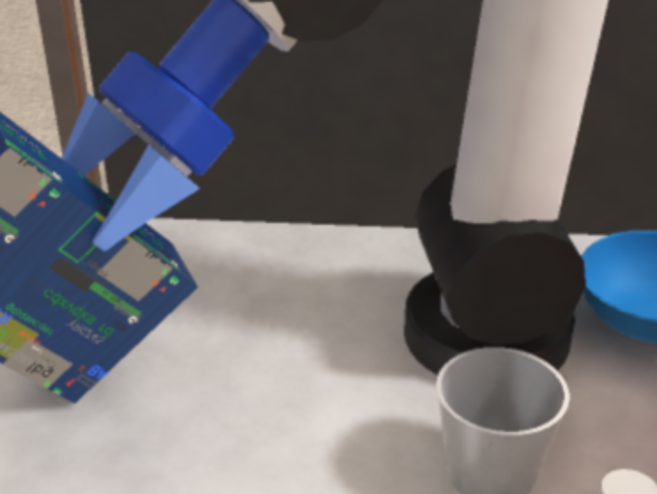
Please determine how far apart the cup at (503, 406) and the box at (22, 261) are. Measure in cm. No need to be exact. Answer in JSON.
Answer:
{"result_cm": 37}
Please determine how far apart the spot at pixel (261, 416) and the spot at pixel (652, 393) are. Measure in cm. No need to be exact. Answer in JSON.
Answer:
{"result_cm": 32}
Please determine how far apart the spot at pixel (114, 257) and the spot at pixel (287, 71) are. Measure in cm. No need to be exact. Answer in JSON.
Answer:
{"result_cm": 44}
